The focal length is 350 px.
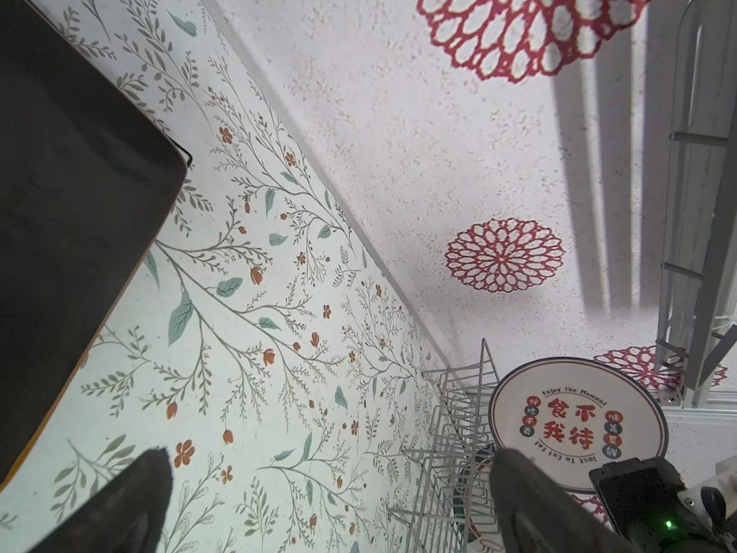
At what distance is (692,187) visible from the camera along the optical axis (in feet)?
1.041

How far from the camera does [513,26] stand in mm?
342

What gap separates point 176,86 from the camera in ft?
0.901

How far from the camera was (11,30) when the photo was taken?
0.154 meters

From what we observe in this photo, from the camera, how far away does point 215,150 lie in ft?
0.990

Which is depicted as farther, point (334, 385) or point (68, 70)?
point (334, 385)

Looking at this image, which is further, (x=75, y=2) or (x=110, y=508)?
(x=75, y=2)

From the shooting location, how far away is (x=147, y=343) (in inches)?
8.96

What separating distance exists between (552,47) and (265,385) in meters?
0.409

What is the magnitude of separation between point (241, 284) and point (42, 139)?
17.1cm

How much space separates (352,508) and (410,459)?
6.74 inches

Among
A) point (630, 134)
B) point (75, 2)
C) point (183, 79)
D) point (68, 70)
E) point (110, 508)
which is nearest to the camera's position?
point (110, 508)

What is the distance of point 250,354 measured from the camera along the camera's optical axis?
0.305 m

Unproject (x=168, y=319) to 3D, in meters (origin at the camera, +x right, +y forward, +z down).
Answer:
(-0.150, 0.243, 0.030)

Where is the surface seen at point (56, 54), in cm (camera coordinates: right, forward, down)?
(-17.3, 17.1, -11.5)

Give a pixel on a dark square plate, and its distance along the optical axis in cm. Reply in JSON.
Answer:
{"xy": [0, 232], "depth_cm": 14.2}

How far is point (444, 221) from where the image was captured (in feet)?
1.787

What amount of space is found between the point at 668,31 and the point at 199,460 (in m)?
0.516
